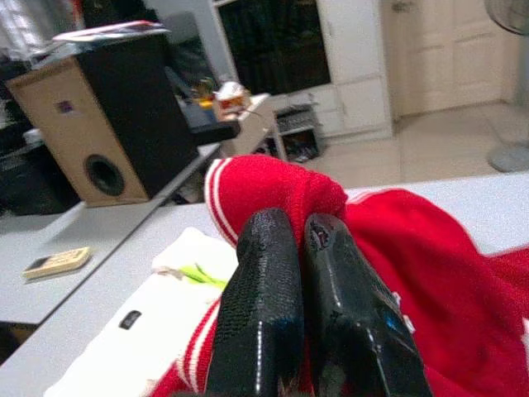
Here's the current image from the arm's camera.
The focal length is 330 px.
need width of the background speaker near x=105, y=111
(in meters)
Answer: 0.326 meters.
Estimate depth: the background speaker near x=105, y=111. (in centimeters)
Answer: 68.8 centimeters.
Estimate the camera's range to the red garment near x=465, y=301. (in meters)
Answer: 0.170 meters.
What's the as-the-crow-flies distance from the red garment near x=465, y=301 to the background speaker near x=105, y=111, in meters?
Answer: 0.717 meters.
